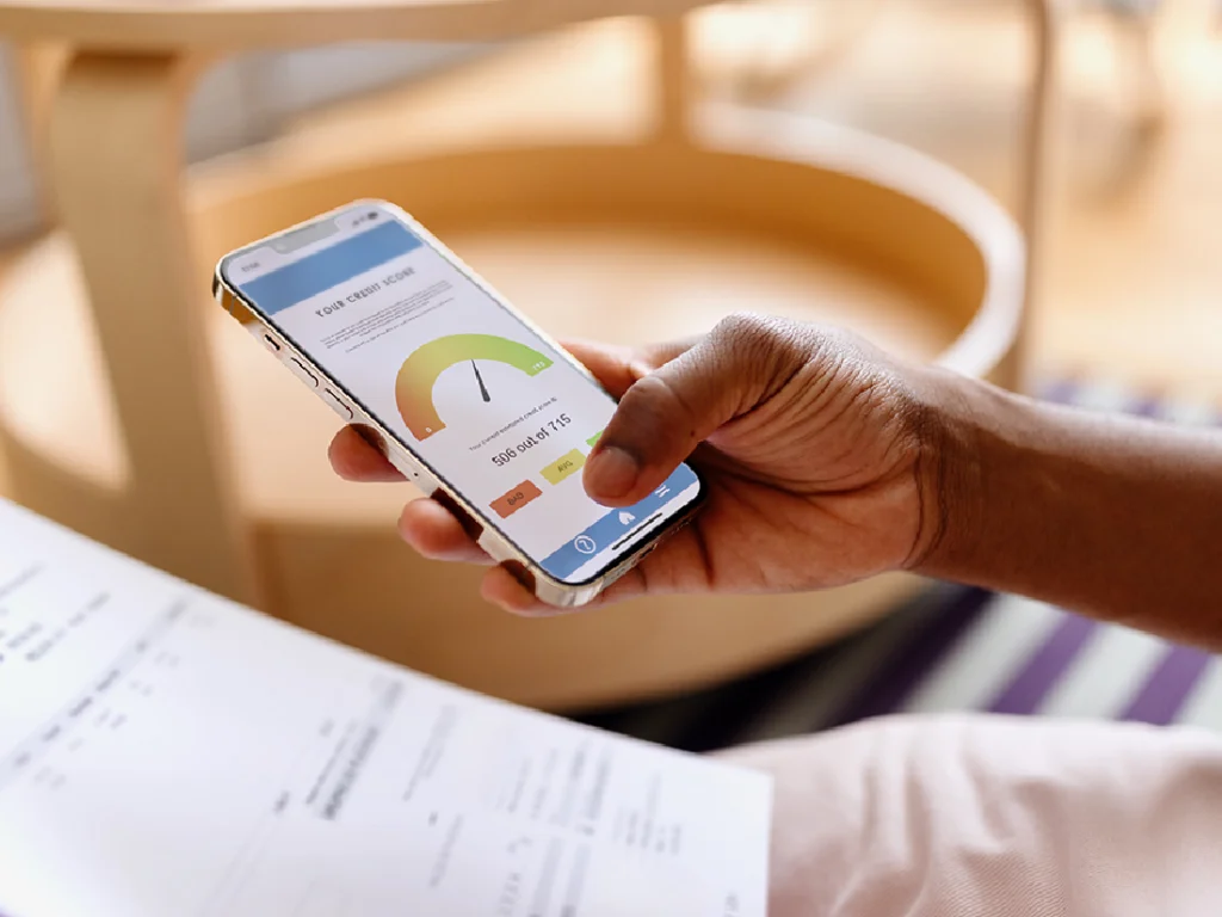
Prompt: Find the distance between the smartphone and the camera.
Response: 20.5 in.

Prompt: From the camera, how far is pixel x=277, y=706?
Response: 19.7 in.

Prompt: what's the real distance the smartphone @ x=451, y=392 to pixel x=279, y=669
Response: 3.4 in.

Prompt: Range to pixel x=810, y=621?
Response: 30.2 in.

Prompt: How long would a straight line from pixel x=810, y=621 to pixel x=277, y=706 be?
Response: 12.4 in.

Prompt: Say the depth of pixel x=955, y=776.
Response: 19.3 in.

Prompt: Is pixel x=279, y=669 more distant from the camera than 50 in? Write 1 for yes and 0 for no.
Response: 0

